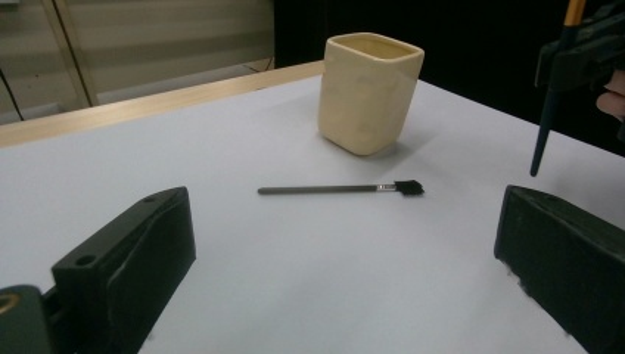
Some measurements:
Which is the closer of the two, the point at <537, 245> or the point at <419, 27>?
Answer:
the point at <537, 245>
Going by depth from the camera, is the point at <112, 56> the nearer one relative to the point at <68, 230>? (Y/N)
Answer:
N
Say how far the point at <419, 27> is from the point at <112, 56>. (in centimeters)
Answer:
approximately 115.2cm
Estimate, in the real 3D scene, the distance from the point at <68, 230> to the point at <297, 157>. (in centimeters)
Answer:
approximately 20.6cm
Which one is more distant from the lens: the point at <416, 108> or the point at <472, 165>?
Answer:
the point at <416, 108>
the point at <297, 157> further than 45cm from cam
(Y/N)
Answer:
N
